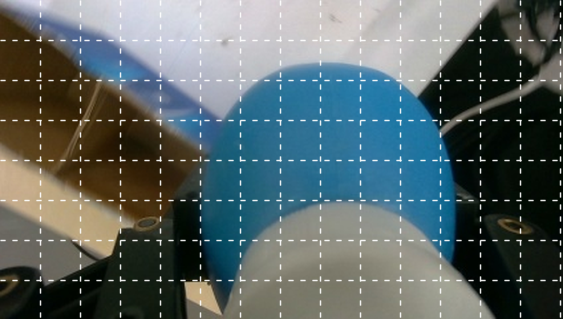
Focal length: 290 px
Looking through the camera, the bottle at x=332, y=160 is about 2.9 in away.
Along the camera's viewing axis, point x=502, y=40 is 18.7 in out.
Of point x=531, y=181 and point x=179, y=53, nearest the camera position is point x=179, y=53.
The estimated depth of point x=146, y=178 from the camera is 13.2 in.
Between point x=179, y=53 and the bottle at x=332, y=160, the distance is 14.0 in.
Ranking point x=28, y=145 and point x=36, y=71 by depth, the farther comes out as point x=36, y=71.
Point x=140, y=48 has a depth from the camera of 14.4 in.
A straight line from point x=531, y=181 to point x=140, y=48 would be 24.0 in long.
